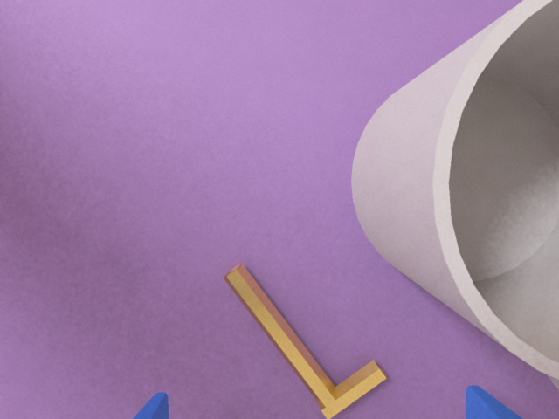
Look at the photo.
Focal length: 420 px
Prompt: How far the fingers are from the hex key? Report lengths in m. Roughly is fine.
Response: 0.03 m

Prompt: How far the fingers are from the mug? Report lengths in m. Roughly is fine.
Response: 0.10 m

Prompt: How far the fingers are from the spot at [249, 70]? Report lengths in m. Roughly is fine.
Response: 0.12 m

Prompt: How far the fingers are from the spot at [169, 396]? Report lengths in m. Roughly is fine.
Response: 0.07 m

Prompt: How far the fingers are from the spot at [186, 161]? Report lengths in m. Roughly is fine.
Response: 0.10 m

